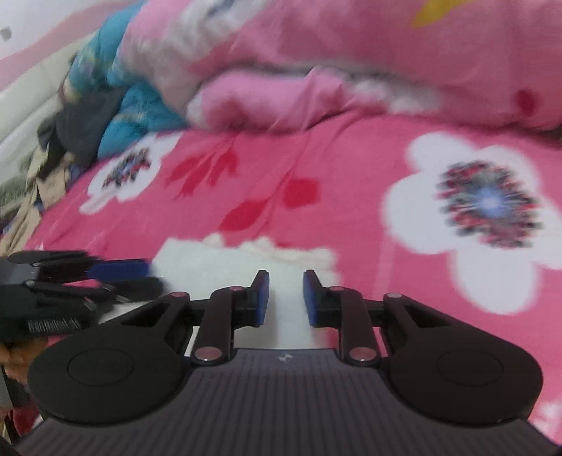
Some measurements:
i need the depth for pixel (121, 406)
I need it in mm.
~34 millimetres

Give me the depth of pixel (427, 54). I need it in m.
~0.298 metres

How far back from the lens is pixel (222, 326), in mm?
~70 millimetres

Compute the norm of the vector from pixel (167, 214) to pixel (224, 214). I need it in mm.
~91 millimetres

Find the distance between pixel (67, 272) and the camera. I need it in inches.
~5.0 inches

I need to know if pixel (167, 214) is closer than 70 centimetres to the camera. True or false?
true

